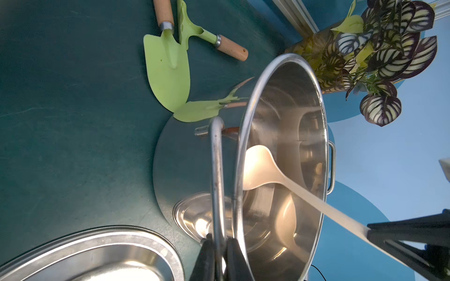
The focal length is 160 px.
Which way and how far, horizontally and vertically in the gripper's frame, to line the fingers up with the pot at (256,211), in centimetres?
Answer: Right by 6.5 centimetres, then down by 15.3 centimetres
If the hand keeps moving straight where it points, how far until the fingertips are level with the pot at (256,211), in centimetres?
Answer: Roughly 15.4 centimetres
